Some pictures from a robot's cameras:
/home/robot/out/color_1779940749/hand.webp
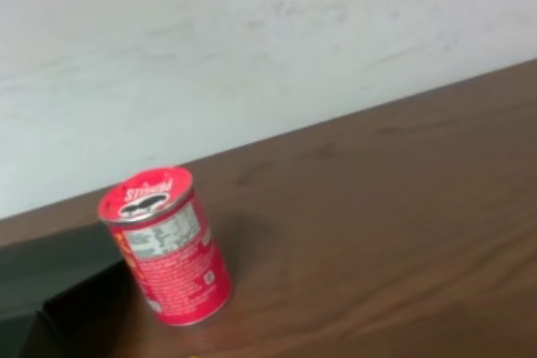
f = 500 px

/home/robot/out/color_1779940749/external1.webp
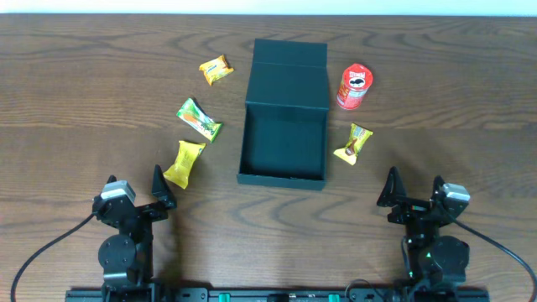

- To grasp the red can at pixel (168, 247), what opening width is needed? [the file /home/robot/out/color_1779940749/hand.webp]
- The red can at pixel (168, 247) has a width of 2.4 inches.
